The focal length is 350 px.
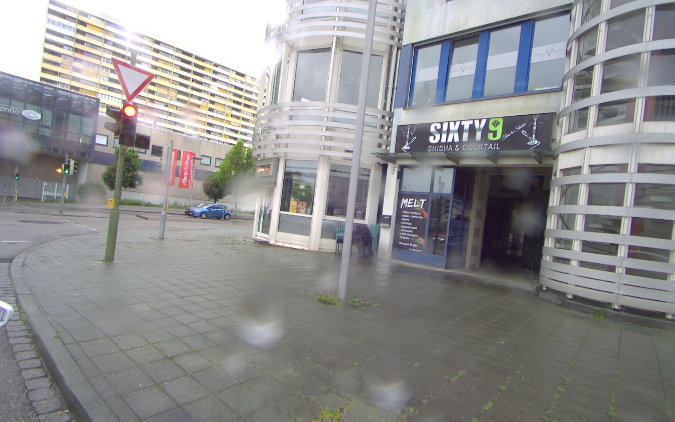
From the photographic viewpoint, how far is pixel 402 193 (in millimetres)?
11645

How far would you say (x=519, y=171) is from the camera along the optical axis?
11049 mm

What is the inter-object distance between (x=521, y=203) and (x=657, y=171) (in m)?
10.1

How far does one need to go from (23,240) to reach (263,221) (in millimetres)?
7318

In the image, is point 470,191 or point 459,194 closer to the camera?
point 459,194

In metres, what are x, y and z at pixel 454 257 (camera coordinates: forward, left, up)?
(11.01, -3.65, -1.15)

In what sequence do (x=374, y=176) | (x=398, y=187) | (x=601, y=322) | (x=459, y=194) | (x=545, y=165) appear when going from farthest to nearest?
(x=374, y=176) → (x=398, y=187) → (x=459, y=194) → (x=545, y=165) → (x=601, y=322)

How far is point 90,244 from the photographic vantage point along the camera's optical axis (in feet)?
30.3

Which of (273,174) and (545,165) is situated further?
(273,174)

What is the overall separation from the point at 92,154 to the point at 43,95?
23.4ft

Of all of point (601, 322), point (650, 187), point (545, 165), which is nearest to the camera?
point (601, 322)

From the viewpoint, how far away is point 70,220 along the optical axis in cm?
1678

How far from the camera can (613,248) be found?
7157mm

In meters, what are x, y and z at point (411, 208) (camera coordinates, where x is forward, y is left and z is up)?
(11.43, -2.39, 0.38)

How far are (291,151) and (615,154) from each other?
912 centimetres

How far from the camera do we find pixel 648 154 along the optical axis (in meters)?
6.04

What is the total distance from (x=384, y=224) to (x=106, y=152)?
165ft

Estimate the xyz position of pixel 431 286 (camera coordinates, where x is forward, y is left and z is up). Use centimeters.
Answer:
(765, -203, -139)

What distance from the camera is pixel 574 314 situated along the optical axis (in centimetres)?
639

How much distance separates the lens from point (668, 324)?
5748mm

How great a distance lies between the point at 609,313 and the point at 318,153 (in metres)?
8.91

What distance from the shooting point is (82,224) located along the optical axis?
15134 mm

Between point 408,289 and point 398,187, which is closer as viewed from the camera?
point 408,289
